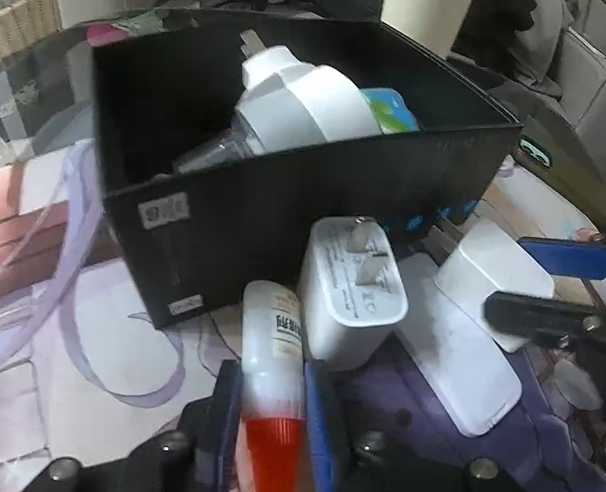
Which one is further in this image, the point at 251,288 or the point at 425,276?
the point at 425,276

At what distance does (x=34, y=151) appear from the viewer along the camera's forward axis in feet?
0.63

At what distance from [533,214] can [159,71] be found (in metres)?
0.25

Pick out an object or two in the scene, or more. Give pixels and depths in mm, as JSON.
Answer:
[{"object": "white plug charger", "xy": [351, 290], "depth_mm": 110}, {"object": "red cap", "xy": [275, 466], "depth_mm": 95}, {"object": "black box", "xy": [289, 212], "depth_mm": 117}]

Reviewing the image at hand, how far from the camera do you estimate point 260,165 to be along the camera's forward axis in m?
0.10

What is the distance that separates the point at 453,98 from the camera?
0.17 m

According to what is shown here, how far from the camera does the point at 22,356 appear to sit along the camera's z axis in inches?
4.52

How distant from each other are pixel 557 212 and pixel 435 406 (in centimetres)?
19.7

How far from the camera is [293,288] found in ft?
0.51

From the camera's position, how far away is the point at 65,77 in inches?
11.06

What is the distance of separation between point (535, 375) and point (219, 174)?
16.8 cm

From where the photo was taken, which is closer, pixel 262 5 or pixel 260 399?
pixel 260 399

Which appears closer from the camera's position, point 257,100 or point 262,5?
point 257,100

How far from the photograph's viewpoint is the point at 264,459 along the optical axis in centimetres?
9.5

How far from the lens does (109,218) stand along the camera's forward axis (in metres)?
0.08

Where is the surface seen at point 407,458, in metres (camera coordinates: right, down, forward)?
(0.025, 0.047, 0.070)

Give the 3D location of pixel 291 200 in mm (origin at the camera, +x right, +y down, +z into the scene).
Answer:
(-3, -14, 113)

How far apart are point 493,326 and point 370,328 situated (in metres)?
0.07
